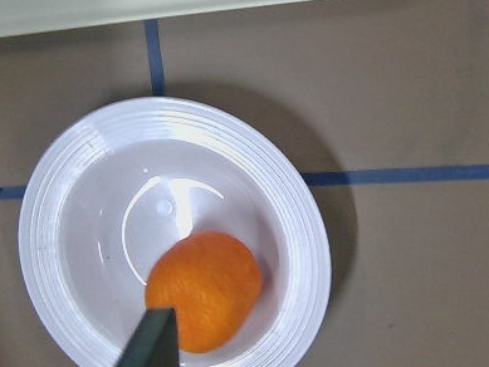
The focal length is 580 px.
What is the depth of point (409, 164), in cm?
36.5
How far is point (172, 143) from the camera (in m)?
0.375
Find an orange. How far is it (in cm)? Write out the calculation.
Location: (208, 275)
Opposite edges: (172, 246), (239, 328)
Size in the image = sqrt((239 - 172)^2 + (328 - 246)^2) = 106 px
Real size: about 6.6 cm
Distance = focal length * real size / size in the image = 580 * 6.6 / 106 = 36.1 cm
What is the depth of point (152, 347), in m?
0.124
